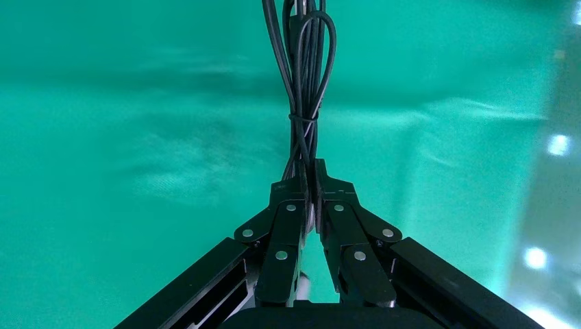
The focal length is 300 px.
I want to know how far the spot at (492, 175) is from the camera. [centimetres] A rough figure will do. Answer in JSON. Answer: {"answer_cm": 30}
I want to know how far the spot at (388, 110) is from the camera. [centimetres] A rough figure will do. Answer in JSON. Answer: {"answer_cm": 25}
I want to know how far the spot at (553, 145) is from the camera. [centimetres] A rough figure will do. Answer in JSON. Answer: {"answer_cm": 32}
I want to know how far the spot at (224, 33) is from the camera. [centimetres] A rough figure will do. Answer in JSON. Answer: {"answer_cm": 20}
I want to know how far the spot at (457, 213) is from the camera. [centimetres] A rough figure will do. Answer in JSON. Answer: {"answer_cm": 30}
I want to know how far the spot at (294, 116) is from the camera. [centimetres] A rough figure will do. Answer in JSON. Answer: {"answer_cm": 14}
